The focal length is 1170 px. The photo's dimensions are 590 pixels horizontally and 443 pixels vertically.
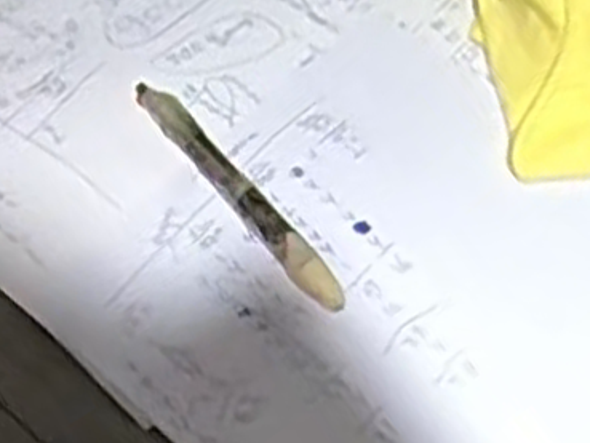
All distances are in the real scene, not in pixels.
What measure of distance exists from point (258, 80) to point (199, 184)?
2.54 inches

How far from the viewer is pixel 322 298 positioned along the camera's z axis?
0.46 metres

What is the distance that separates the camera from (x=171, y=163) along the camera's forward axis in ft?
1.66

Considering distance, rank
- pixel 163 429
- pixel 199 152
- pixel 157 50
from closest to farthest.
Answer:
pixel 163 429, pixel 199 152, pixel 157 50

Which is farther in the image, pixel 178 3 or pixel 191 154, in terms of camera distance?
pixel 178 3

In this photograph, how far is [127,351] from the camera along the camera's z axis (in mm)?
454

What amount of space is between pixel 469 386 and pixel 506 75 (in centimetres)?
15.1

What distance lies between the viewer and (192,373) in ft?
1.48

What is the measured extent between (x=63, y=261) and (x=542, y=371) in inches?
7.78

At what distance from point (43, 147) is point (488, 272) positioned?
7.84 inches

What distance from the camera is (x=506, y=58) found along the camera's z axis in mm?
533

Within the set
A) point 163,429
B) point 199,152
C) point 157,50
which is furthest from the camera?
point 157,50

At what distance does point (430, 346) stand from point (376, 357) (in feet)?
0.08

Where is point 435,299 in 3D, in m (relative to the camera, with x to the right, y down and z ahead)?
(0.057, 0.032, 0.475)

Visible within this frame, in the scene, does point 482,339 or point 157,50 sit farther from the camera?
point 157,50

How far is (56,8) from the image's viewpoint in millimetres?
564

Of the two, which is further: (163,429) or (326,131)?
(326,131)

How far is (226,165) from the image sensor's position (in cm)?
49.1

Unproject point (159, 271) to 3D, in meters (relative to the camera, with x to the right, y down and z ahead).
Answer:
(-0.055, 0.020, 0.475)

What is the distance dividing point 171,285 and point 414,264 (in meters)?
0.10

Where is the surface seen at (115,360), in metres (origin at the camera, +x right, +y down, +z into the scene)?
(-0.070, 0.054, 0.452)

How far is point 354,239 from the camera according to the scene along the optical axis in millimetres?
488

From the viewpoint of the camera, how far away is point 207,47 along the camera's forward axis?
0.55 metres
